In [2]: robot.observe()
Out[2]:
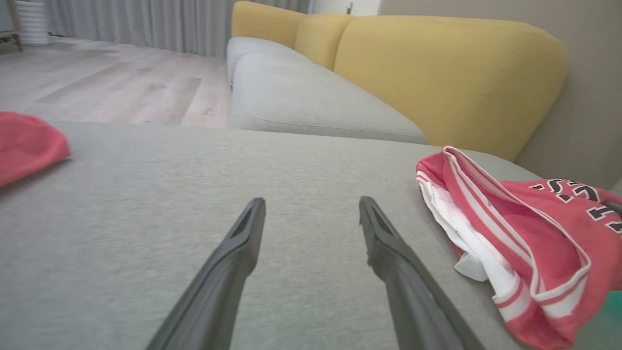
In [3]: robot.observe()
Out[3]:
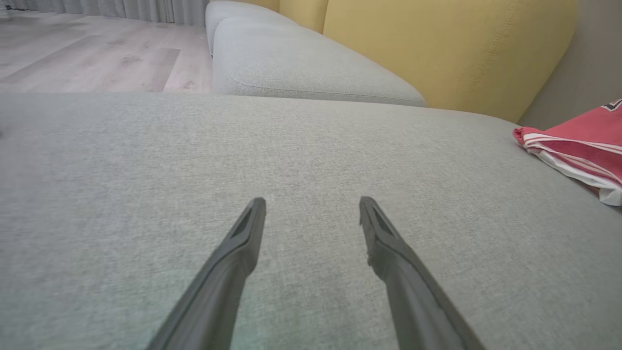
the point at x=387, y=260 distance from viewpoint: 3.1 inches
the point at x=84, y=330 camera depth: 3.5 inches
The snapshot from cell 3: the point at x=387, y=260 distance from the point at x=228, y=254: 2.0 inches
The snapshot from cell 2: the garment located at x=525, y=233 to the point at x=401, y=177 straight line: 5.6 inches
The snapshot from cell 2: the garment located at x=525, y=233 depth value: 7.7 inches
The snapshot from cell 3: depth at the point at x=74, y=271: 4.0 inches
